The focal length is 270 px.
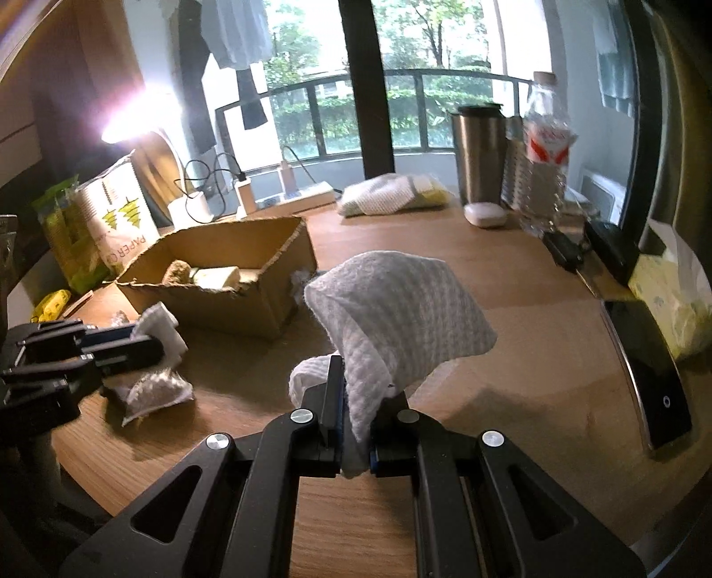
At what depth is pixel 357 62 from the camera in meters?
0.411

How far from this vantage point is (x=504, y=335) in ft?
0.681

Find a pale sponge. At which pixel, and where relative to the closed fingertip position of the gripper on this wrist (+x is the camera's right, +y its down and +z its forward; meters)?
[218, 278], offset (-0.159, -0.050, 0.168)

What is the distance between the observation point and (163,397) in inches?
7.20

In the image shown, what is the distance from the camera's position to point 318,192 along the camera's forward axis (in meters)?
0.494

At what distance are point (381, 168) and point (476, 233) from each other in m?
0.308

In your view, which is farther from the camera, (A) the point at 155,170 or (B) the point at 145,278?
(A) the point at 155,170

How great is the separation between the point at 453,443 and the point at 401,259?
59 millimetres

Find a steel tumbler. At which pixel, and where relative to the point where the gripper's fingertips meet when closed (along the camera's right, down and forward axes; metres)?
(479, 151), offset (0.188, -0.243, 0.211)

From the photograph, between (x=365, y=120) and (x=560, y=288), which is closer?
(x=560, y=288)

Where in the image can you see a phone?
(650, 369)

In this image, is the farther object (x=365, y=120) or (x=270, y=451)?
(x=365, y=120)

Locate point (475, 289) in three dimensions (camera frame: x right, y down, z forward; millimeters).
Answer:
(125, -1, 258)

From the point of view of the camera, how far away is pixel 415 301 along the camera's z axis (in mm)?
80

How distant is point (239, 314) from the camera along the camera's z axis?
22.8 centimetres

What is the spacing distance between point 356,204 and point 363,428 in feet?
1.290

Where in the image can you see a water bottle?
[545, 156]

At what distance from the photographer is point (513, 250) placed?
0.298 metres

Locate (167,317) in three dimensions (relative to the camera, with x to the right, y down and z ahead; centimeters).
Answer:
(-10.7, 1.6, 13.2)

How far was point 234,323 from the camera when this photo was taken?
0.242 metres

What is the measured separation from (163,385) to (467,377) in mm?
250

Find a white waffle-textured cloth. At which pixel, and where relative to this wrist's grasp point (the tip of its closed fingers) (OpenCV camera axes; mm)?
(396, 311), offset (11, -30, -53)

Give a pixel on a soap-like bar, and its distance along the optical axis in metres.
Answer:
(485, 216), 0.337 metres
